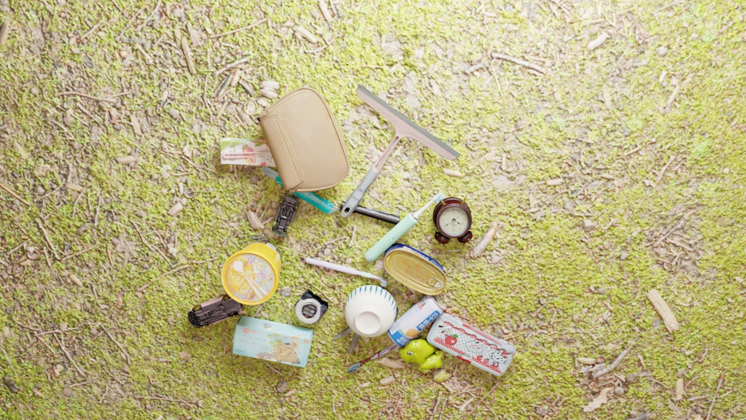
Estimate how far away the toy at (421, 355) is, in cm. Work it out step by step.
Edges: (406, 344), (440, 367)
Physical size across the line of sight ≈ 9.5 cm
Size in pixels = √((440 − 406)² + (367 − 344)²) = 41 px
Focal length ≈ 530 px
Distance = focal length × physical size / size in pixels = 530 × 9.5 / 41 = 122.8 cm
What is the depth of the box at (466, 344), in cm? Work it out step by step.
Edges: (432, 325), (510, 364)
Physical size across the line of sight ≈ 19.8 cm
Size in pixels = √((510 − 432)² + (364 − 325)²) = 87 px
Distance = focal length × physical size / size in pixels = 530 × 19.8 / 87 = 120.6 cm
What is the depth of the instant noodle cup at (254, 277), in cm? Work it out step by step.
Edges: (252, 243), (251, 305)
Physical size across the line of sight ≈ 13.3 cm
Size in pixels = √((252 − 251)² + (305 − 243)²) = 62 px
Distance = focal length × physical size / size in pixels = 530 × 13.3 / 62 = 113.7 cm
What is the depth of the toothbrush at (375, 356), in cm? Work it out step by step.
Edges: (347, 371), (396, 344)
Physical size across the line of sight ≈ 12.9 cm
Size in pixels = √((396 − 347)² + (371 − 344)²) = 56 px
Distance = focal length × physical size / size in pixels = 530 × 12.9 / 56 = 122.1 cm
